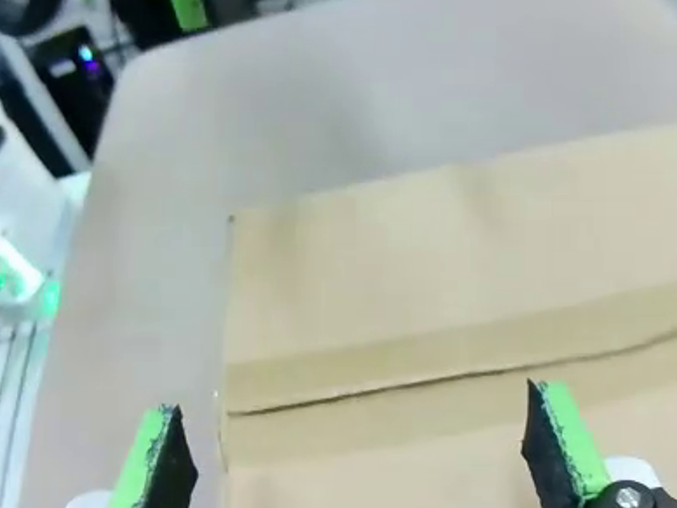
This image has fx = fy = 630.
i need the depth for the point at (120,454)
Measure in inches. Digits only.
14.5
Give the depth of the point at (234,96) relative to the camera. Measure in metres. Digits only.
0.592
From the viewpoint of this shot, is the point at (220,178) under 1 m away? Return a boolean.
True
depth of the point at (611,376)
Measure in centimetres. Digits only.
22.7
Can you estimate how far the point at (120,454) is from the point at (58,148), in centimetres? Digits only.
171.6
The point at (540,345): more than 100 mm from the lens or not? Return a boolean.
True
